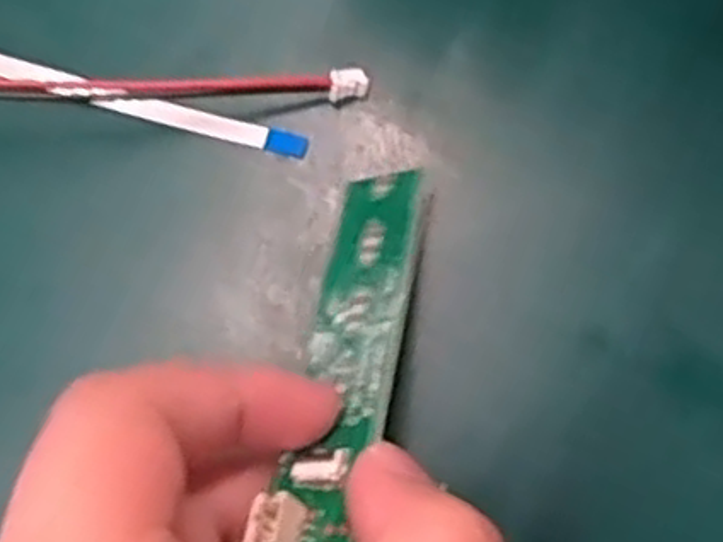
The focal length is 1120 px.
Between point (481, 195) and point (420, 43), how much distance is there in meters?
0.03

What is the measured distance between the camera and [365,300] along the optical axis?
195 mm

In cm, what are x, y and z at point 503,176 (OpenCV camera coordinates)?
(2.8, -1.9, 21.9)

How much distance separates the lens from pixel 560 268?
214 mm

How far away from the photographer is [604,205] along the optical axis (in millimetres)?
219

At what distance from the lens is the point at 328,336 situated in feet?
0.64

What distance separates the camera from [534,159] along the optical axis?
0.22 m

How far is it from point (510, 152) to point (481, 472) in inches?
2.48

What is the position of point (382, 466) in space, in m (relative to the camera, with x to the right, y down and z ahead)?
(0.003, 0.028, 0.164)

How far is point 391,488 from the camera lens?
0.16m

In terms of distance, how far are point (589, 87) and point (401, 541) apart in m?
0.11

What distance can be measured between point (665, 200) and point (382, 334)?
0.07 m

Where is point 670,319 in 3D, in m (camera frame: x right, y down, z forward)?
(0.059, 0.009, 0.211)

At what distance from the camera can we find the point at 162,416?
0.495 feet

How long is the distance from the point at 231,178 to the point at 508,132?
5.5 centimetres

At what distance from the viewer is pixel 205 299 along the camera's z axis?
21.4 centimetres

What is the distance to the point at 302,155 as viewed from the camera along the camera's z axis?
0.22m

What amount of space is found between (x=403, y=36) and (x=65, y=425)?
0.11 m
